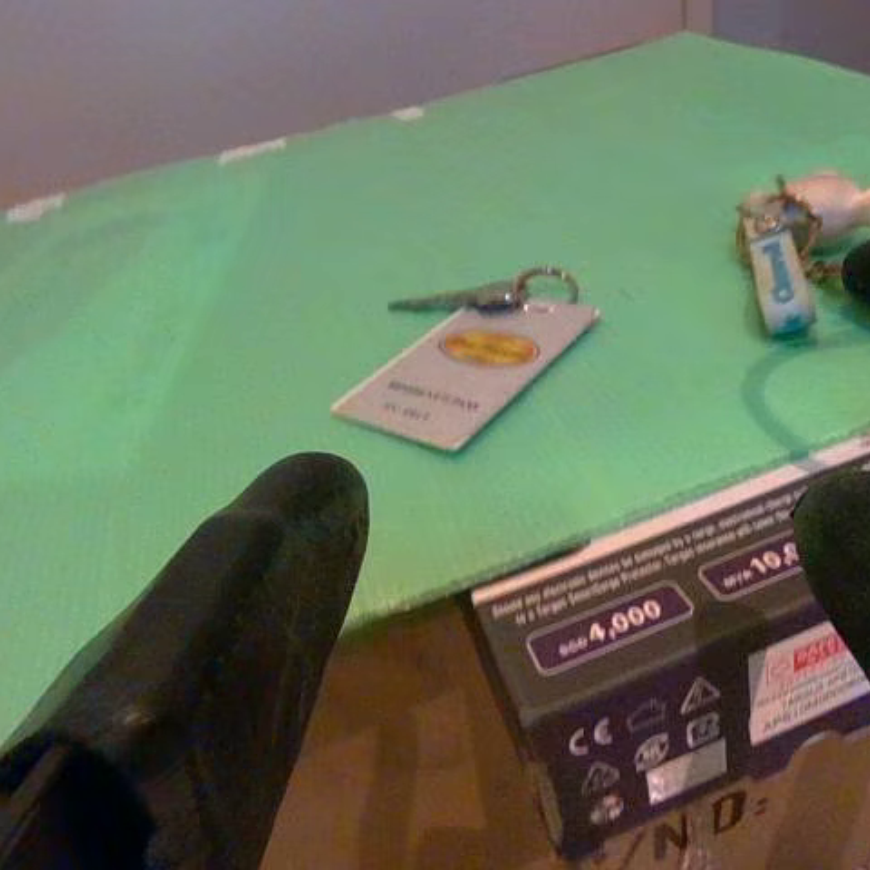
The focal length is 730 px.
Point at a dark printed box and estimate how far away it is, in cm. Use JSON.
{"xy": [733, 671], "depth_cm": 15.6}
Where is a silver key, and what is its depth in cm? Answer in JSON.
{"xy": [479, 294], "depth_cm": 27.1}
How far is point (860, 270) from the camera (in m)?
0.230
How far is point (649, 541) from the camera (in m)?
0.175
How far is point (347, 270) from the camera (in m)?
0.317
